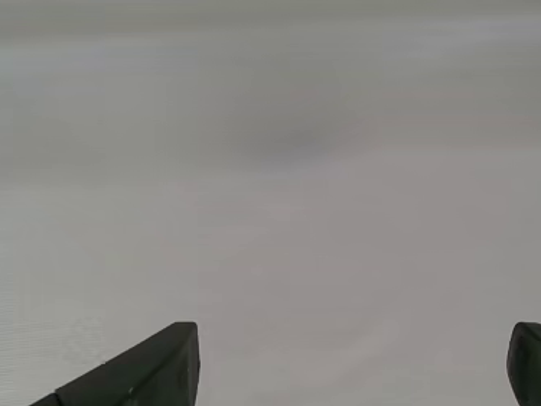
Estimate how far from the lens the surface at (528, 6) is. Tell me briefly.
The z-distance from the camera to the surface at (528, 6) is 20.2 centimeters.
More than 34 centimeters between the camera and the surface at (126, 15)?
no
What's the z-distance of the surface at (300, 279) from the camera? Tell me briefly.
From the viewpoint of this photo, the surface at (300, 279) is 20.5 centimeters away.
